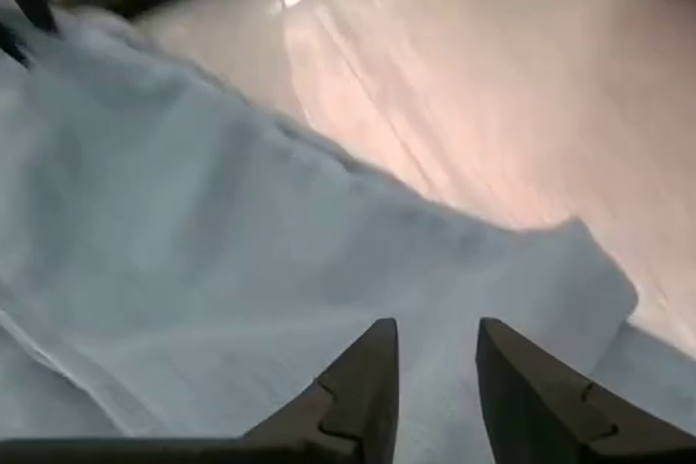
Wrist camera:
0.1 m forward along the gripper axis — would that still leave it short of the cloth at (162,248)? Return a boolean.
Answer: True
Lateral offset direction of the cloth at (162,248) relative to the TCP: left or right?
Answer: left
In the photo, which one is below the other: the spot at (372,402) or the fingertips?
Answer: The spot at (372,402)
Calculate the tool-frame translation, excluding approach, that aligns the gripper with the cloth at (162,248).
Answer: Left: 0.152 m; down: 0.043 m
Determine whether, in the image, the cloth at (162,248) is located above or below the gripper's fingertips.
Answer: Above
